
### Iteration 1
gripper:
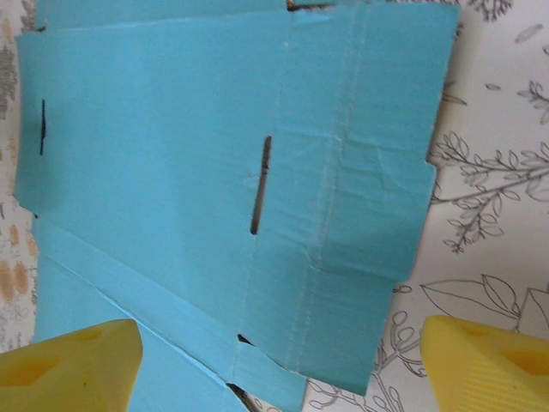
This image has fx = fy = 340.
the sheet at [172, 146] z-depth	6.5 in
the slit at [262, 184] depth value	5.5 in
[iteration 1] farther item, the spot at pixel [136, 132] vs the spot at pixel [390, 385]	The spot at pixel [136, 132]

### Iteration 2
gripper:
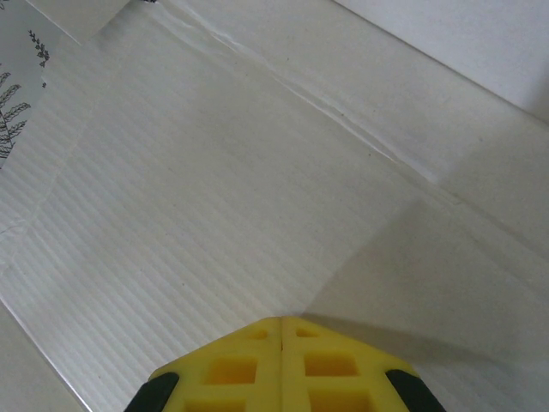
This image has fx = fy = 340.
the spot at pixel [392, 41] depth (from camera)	3.4 in
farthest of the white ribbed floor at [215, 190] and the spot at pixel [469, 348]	The white ribbed floor at [215, 190]
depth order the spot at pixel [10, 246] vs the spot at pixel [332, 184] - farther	The spot at pixel [10, 246]
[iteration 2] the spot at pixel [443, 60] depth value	3.3 in
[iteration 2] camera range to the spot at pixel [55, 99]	4.9 in
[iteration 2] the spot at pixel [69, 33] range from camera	4.8 in
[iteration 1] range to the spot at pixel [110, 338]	3.1 in
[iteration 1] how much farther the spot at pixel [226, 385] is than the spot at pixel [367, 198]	1.8 in
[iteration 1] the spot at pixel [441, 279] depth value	4.0 in
